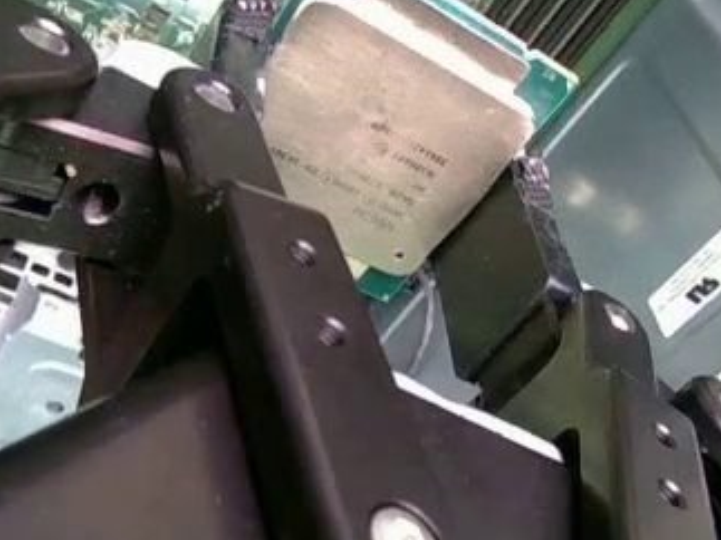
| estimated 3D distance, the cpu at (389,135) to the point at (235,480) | 8 cm |
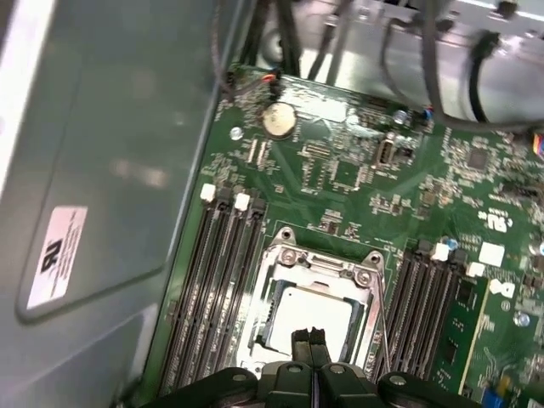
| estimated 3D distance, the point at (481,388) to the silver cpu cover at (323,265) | 12 cm |
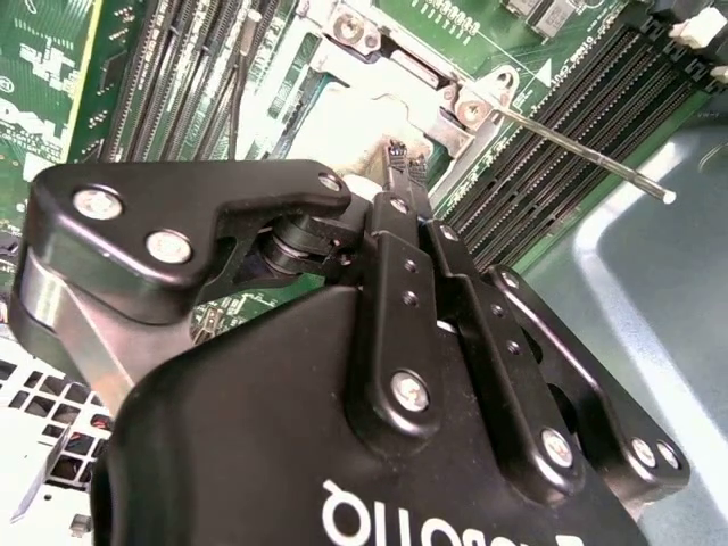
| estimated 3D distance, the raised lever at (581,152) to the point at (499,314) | 4 cm |
